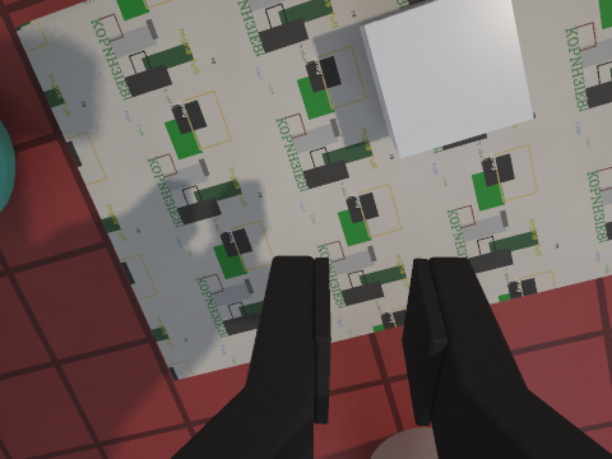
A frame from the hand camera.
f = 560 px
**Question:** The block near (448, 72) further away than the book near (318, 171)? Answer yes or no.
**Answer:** No

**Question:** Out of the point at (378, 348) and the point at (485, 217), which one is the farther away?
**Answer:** The point at (378, 348) is further.

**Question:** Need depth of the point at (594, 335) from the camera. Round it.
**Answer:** Roughly 25cm from the viewpoint.

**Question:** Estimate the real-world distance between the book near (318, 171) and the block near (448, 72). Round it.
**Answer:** I get 7cm.

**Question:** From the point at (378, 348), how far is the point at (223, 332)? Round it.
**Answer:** The distance is about 7cm.

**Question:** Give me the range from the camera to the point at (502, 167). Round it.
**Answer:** It's roughly 21cm from the lens.

